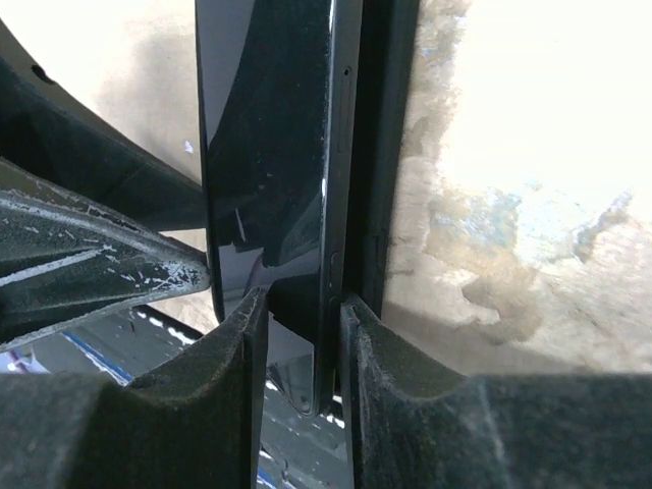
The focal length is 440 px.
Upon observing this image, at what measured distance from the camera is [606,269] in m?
0.11

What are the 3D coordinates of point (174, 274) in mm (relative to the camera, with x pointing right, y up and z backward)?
(-50, -10, -143)

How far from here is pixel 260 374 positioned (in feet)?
0.40

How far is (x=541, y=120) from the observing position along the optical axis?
105mm

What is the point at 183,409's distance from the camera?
4.9cm

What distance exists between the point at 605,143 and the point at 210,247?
0.12 m

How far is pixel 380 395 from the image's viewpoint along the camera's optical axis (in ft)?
0.23

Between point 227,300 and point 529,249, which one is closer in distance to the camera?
point 529,249

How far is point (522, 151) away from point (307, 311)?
0.08 meters

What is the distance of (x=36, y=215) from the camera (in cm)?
11.7

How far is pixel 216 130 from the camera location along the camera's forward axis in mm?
140

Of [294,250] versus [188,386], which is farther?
[294,250]

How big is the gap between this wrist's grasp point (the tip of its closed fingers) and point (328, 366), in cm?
2.6

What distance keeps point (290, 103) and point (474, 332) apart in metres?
0.09

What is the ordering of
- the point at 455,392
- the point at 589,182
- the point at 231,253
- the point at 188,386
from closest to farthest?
the point at 455,392, the point at 188,386, the point at 589,182, the point at 231,253

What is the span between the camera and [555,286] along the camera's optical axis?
0.378 feet

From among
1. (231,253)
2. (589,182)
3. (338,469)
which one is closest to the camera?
(589,182)

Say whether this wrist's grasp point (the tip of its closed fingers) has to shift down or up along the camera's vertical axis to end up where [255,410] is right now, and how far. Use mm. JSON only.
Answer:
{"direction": "down", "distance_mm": 24}

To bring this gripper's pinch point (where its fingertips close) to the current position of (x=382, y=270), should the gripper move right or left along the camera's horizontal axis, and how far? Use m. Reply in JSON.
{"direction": "right", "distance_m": 0.026}

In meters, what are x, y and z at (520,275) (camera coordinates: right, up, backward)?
(0.052, -0.008, -0.120)

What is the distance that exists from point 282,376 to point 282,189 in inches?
2.81

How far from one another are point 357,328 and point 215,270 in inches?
2.88

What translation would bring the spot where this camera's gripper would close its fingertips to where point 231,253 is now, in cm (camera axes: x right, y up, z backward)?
(-2.5, 1.5, -0.4)

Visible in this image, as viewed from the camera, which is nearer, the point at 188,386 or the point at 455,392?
the point at 455,392

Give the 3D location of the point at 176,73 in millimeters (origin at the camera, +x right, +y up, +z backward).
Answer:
(-60, 69, -176)

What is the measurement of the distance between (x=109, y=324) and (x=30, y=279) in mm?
173

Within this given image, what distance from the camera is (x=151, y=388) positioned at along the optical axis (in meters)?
0.07
